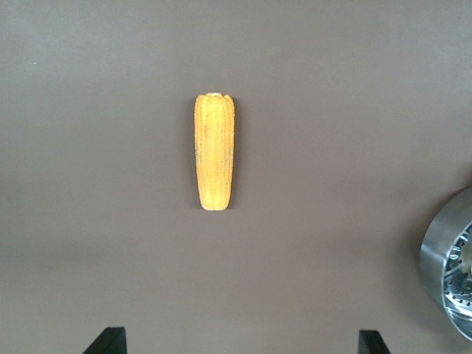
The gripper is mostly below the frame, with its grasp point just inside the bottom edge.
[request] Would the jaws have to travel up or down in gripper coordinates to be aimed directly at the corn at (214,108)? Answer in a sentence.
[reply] To aim directly at the corn at (214,108), the end effector must shift, in its own frame, up.
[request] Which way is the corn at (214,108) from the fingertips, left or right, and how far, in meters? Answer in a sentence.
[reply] The off-center distance of the corn at (214,108) from the gripper centerline is 0.058 meters to the left.
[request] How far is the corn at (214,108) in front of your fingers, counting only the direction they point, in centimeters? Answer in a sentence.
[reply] Only counting the approach direction, the corn at (214,108) is forward of the fingertip plane by 34.6 centimeters.
